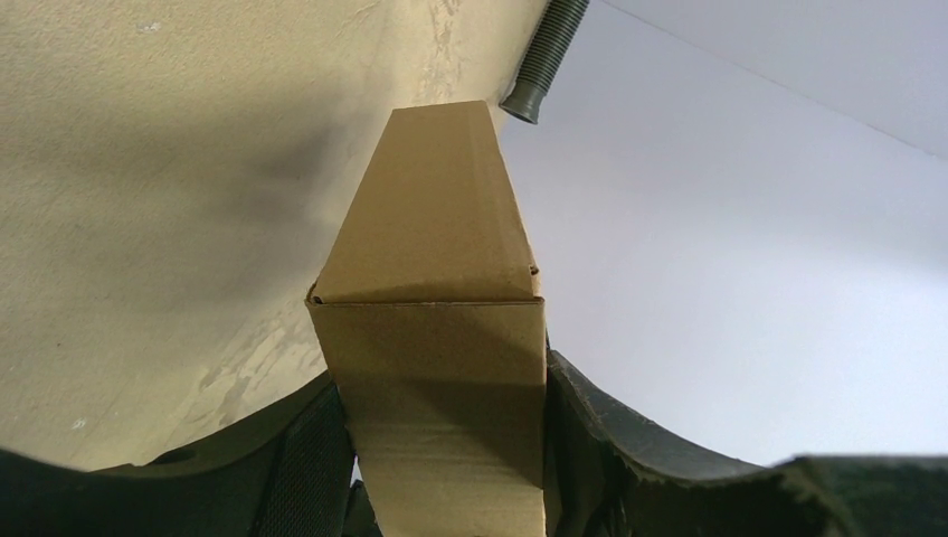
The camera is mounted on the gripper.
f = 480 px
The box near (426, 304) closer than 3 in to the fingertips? Yes.
